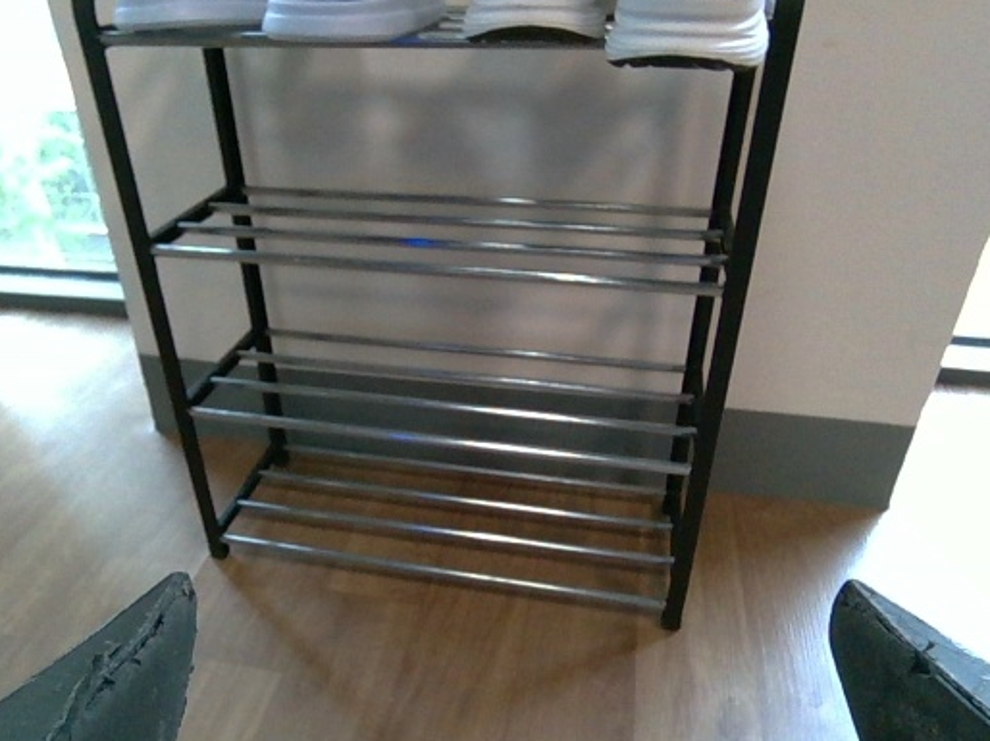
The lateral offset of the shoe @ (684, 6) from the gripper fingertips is 0.122 metres to the right.
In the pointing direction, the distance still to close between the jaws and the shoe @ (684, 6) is 0.413 metres.
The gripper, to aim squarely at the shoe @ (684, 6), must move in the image up.
